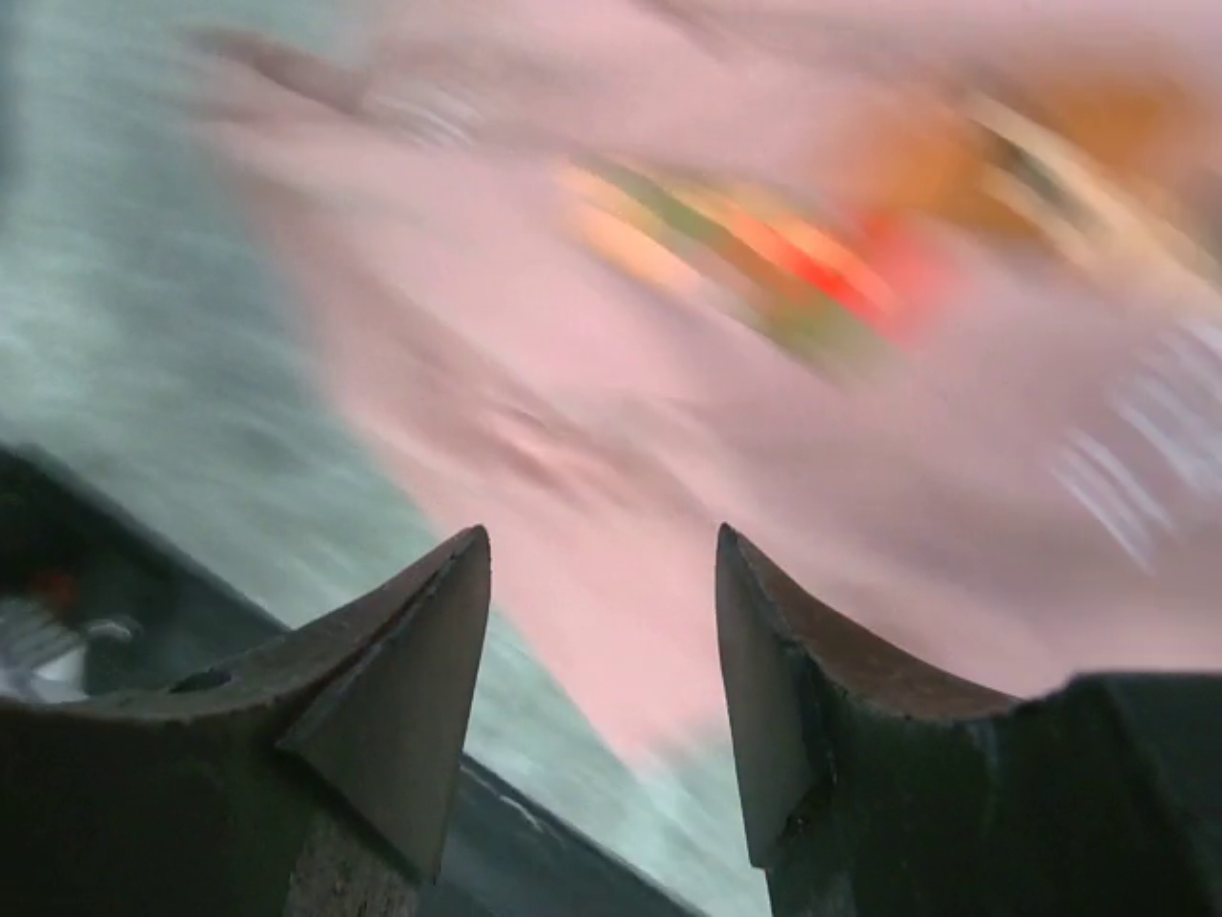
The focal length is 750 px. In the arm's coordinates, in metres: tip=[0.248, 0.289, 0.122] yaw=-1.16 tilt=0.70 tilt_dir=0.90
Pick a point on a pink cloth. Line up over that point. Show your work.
Pink cloth: pixel (541, 402)
Where the gripper would land: (734, 427)
Gap right in the picture ≈ -0.069 m
Gap up in the picture ≈ 0.004 m
Picture right, in the arm's axes = (cos(yaw), sin(yaw)) = (cos(-1.16), sin(-1.16)) = (0.399, -0.917)
Picture up, in the arm's axes = (-sin(yaw), cos(yaw)) = (0.917, 0.399)
Move = gap right * picture right + gap up * picture up = -0.069 * (0.399, -0.917) + 0.004 * (0.917, 0.399) = (-0.024, 0.065) m
Target = tip + move = (0.248, 0.289) + (-0.024, 0.065) = (0.224, 0.354) m
Distance to move = sqrt((-0.024)^2 + 0.065^2) = 0.069 m
Lined up already (within 0.02 m)? 0.069 >= 0.02, so no
